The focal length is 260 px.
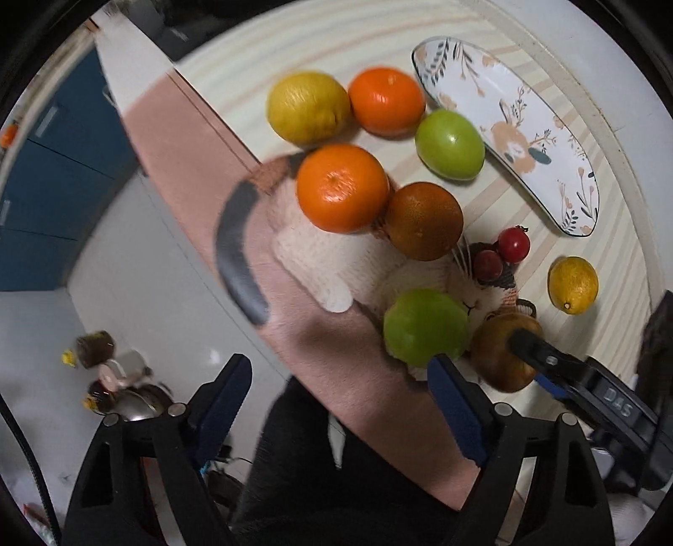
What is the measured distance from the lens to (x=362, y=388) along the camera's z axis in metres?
0.20

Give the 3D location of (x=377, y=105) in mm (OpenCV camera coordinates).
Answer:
(29, -137, 162)

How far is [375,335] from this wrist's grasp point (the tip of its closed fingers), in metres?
0.08

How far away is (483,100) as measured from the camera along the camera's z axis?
196 mm

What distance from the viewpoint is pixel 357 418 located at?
8.14 inches

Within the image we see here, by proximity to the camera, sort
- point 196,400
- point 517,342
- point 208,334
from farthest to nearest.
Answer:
point 208,334, point 517,342, point 196,400

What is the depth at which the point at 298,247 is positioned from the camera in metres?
0.20

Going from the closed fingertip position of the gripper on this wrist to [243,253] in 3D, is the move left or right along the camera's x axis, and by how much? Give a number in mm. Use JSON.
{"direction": "left", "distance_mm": 77}

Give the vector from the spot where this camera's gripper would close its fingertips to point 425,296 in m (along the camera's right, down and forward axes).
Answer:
(0.061, -0.027, 0.045)

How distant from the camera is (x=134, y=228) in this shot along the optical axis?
927 millimetres

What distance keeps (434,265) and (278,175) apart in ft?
0.49

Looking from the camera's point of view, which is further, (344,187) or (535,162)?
(535,162)

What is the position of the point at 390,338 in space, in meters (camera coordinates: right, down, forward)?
(0.037, 0.038, 0.178)

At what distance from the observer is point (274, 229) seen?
0.658 feet

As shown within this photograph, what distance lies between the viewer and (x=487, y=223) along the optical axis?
20.6 centimetres

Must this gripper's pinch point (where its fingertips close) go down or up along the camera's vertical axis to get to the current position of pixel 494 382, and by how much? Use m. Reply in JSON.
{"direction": "down", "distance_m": 0.046}

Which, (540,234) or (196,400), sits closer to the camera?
(196,400)

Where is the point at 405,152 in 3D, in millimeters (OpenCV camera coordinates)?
(59, -118, 202)

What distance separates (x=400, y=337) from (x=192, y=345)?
1053 millimetres

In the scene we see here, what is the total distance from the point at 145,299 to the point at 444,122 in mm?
1257

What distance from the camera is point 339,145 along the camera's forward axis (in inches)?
6.52

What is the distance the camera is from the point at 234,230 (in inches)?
7.84

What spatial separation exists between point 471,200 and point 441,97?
11.7cm

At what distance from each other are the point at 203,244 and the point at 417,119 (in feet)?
0.69

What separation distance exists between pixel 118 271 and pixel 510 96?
4.891 feet

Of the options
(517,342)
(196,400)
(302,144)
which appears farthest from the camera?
(302,144)

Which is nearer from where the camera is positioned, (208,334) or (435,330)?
(435,330)
